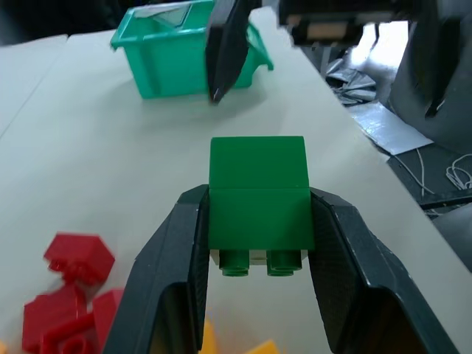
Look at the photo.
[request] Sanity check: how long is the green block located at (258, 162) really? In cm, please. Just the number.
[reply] 3
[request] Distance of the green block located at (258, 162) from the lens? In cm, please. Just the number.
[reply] 9
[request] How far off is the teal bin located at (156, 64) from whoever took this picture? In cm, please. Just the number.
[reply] 34
